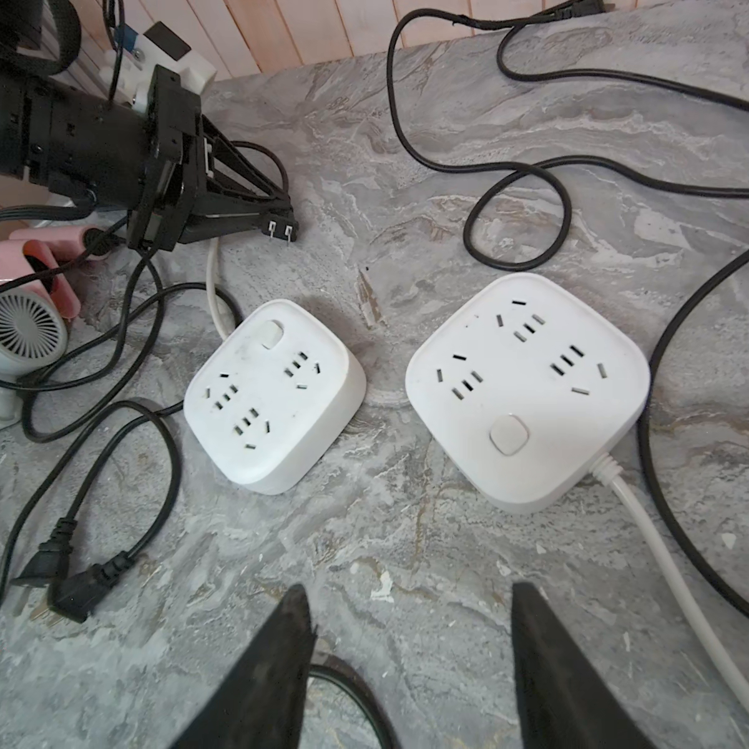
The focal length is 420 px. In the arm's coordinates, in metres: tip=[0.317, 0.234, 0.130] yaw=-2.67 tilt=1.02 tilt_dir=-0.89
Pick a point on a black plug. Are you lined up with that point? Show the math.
Black plug: at (284, 230)
Spot straight below the gripper: (497, 619)
Error right in the picture ≈ -0.140 m
Error up in the picture ≈ 0.251 m
Picture right, in the arm's axes = (cos(yaw), sin(yaw)) = (cos(-2.67), sin(-2.67)) = (-0.891, -0.454)
Picture up, in the arm's axes = (-sin(yaw), cos(yaw)) = (0.454, -0.891)
Move = error right * picture right + error up * picture up = -0.140 * (-0.891, -0.454) + 0.251 * (0.454, -0.891) = (0.239, -0.160) m
Goal = tip + move = (0.317, 0.234) + (0.239, -0.160) = (0.556, 0.074) m
Length of the move = sqrt(0.239^2 + (-0.160)^2) = 0.288 m
Lined up (within 0.02 m)? 0.288 >= 0.02, so no
